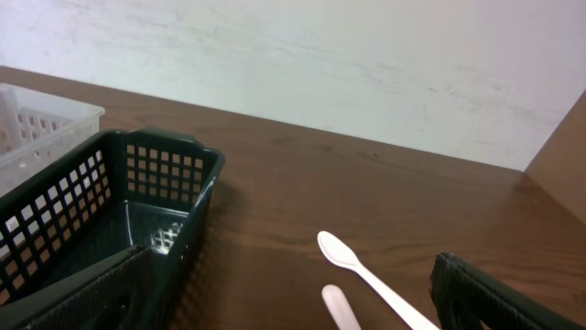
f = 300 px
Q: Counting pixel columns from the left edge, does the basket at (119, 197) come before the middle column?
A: yes
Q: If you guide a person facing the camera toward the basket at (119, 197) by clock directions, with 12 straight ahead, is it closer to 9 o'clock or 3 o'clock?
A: 3 o'clock
